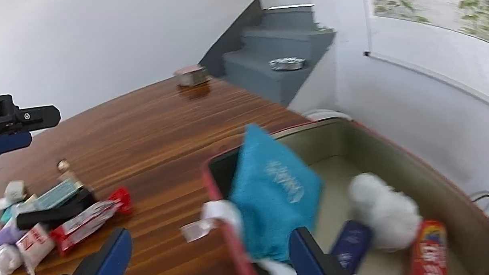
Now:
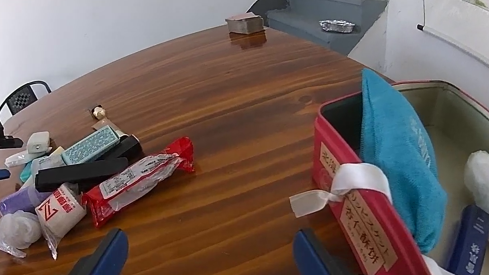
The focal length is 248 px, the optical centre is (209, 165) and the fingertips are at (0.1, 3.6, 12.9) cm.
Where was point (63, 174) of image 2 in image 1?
[37, 216]
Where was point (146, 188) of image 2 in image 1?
[96, 226]
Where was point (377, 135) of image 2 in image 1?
[240, 178]
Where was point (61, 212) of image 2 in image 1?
[36, 244]
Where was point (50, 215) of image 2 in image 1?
[28, 246]
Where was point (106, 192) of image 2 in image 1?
[68, 229]
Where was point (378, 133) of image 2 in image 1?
[240, 177]
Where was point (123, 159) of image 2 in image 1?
[80, 205]
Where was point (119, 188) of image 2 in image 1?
[77, 226]
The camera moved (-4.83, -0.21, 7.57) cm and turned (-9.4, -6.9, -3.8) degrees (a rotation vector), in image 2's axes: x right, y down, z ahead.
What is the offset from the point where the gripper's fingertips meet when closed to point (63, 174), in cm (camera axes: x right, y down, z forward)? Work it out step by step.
Match in image 1: (37, 216)
Lens distortion: too large to triangulate
Depth ≈ 20.9 cm
Right of the camera ≈ -14.1 cm
Down from the camera ≈ 0.9 cm
From the fingertips = (right, down, depth) − fingertips = (-14.1, 0.9, 20.9) − (0.1, 3.6, 12.9) = (-14.2, -2.7, 8.0) cm
Between the fingers? no
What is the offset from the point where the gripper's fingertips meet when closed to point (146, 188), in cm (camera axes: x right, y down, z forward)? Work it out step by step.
Match in image 1: (96, 226)
Lens distortion: too large to triangulate
Depth ≈ 21.3 cm
Right of the camera ≈ -5.5 cm
Down from the camera ≈ 2.1 cm
From the fingertips = (right, down, depth) − fingertips = (-5.5, 2.1, 21.3) − (0.1, 3.6, 12.9) = (-5.6, -1.5, 8.4) cm
Between the fingers? no
